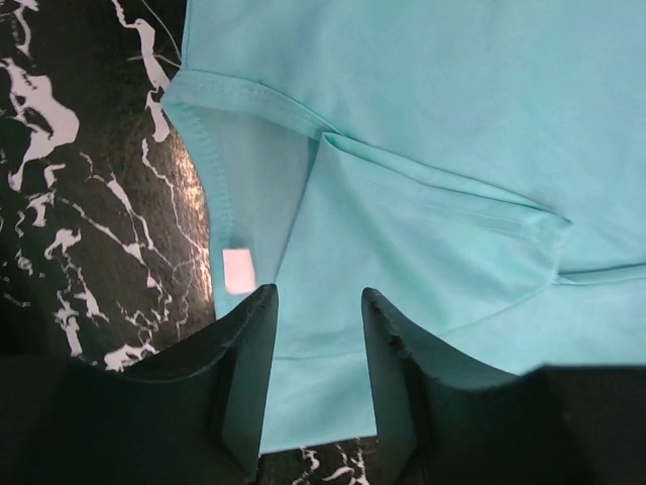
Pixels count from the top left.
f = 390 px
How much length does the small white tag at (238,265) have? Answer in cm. close to 2.4 cm
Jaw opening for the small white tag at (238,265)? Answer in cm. I'd put it at 1.6 cm.
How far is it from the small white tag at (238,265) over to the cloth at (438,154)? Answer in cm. roughly 12.4 cm
